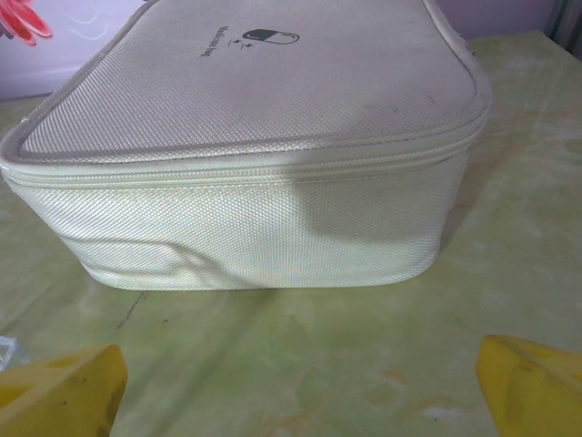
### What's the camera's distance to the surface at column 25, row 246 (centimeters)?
About 24.8 cm.

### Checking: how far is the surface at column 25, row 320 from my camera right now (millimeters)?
About 204 mm.

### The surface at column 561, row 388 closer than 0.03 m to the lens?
No.

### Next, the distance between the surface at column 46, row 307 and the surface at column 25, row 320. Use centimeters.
About 1.2 cm.

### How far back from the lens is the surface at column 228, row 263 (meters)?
About 0.184 m.

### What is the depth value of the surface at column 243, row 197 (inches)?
About 6.0 in.

